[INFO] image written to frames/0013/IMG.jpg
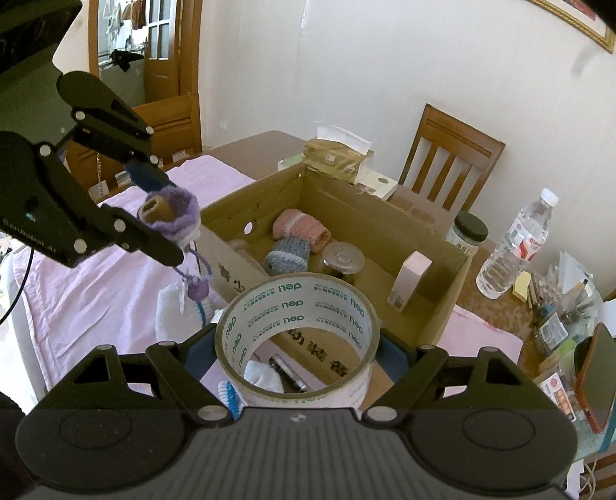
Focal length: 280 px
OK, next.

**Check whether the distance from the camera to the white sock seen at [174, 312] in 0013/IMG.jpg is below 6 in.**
No.

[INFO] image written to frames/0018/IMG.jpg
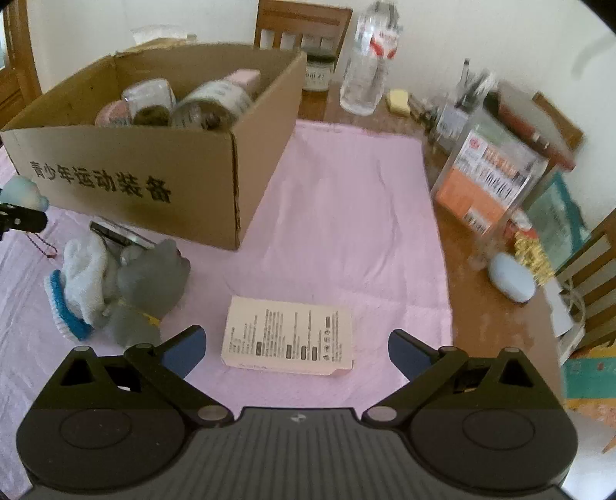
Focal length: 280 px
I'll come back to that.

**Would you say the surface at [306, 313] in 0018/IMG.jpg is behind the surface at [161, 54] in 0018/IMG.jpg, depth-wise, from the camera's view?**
No.

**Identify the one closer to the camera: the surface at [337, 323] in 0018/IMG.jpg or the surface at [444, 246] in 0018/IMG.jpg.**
surface at [337, 323] in 0018/IMG.jpg

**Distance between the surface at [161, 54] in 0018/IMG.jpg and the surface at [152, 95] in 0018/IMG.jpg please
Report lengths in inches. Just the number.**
5.8

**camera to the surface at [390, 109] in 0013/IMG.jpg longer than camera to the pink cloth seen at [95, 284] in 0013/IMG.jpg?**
Yes.

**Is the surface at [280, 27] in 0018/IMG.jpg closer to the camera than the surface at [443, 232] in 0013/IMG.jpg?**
No.

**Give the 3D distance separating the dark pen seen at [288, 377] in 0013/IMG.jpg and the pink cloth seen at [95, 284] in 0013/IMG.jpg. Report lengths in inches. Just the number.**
12.1

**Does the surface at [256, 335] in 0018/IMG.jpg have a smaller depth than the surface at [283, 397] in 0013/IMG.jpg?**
No.

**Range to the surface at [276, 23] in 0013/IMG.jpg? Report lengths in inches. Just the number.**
47.8

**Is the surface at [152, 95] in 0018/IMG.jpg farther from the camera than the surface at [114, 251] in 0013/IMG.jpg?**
No.

